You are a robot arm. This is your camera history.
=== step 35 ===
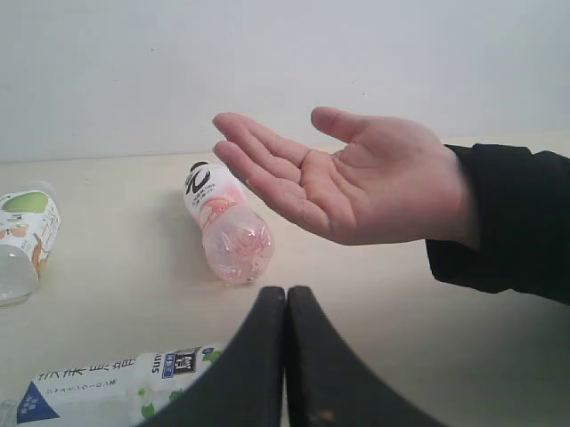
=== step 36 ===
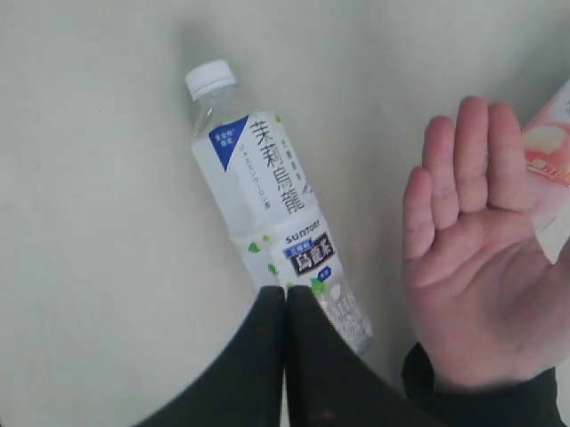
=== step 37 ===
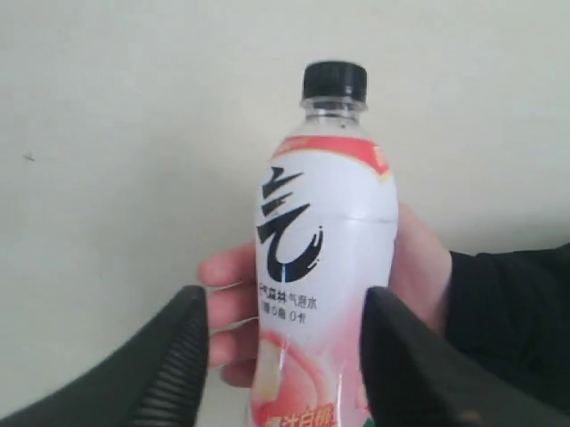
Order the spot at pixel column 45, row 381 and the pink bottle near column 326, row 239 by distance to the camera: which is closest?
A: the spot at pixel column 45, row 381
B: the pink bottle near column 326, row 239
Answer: B
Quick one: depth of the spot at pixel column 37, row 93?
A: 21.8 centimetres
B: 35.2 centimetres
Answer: B
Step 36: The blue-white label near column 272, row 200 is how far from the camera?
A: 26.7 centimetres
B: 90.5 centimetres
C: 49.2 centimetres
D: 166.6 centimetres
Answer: A
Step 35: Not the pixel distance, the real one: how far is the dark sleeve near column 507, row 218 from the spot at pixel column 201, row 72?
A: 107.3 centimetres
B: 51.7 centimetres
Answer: B
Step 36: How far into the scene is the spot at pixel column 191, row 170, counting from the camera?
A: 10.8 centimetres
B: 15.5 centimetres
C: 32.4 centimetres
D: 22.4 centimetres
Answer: C
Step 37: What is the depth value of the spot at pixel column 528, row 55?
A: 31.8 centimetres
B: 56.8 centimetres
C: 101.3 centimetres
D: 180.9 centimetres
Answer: A
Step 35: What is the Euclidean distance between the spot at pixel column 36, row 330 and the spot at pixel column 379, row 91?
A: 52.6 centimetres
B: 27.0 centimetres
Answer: A
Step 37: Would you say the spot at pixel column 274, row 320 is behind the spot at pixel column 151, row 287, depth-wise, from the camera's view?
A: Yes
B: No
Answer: B
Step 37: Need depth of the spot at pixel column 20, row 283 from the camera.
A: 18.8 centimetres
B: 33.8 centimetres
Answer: B
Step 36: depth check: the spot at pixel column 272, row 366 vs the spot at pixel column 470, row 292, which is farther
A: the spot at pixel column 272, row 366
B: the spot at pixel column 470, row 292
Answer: B
